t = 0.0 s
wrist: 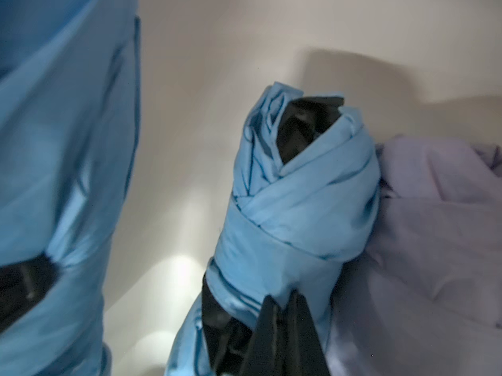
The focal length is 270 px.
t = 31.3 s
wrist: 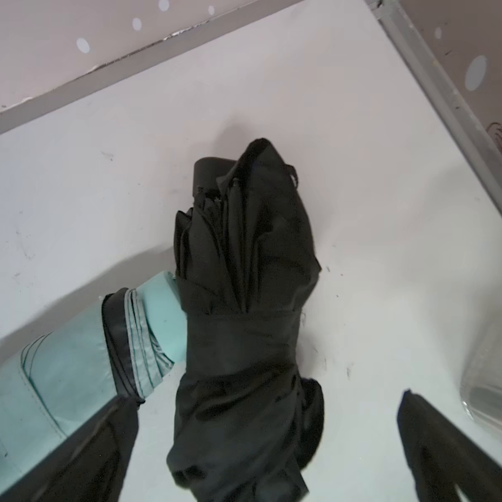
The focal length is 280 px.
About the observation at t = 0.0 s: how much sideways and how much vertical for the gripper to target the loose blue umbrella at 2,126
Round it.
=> 6 cm to the left, 7 cm up
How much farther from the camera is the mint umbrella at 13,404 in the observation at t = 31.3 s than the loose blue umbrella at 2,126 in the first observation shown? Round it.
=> 11 cm
